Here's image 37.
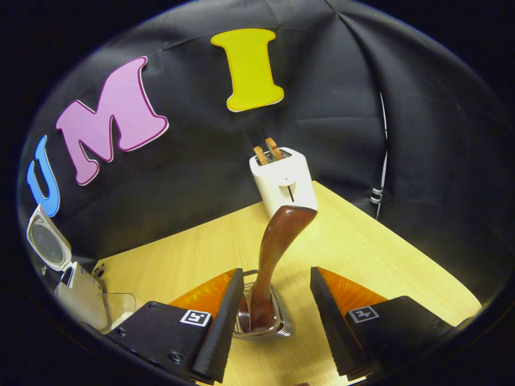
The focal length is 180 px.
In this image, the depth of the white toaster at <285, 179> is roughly 33cm.
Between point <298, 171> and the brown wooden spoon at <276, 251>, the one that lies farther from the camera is point <298, 171>.
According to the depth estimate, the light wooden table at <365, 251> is 25cm from the camera.
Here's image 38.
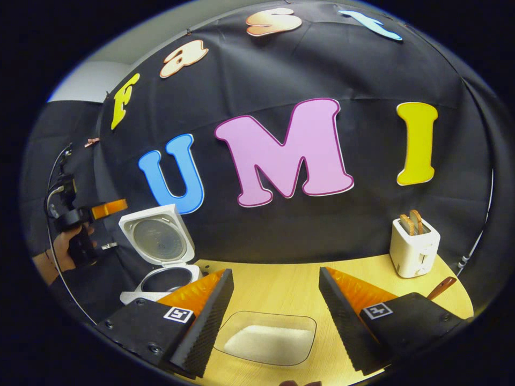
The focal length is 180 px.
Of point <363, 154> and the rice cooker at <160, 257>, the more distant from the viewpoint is the rice cooker at <160, 257>.
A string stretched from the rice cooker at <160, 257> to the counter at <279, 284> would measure 44cm.
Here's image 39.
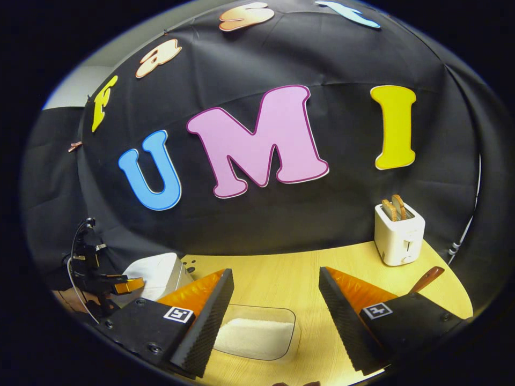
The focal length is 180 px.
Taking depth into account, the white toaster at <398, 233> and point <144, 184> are 85cm apart.
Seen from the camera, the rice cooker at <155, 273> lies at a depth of 39cm.
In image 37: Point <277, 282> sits 26cm from the camera.
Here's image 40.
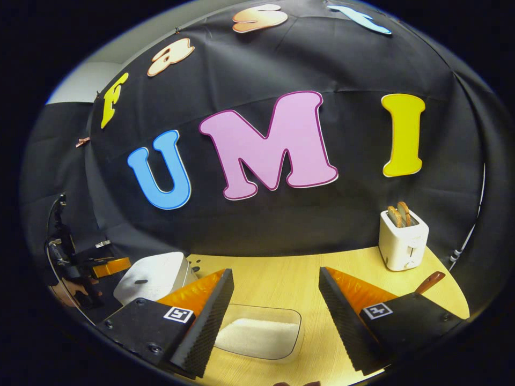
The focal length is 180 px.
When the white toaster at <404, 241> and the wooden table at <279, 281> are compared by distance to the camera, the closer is the white toaster.
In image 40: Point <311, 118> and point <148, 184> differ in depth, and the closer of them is point <311, 118>.
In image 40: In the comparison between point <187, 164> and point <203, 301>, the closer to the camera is point <203, 301>.
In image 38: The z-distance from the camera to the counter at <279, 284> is 54cm.
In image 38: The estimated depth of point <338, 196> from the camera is 47cm.
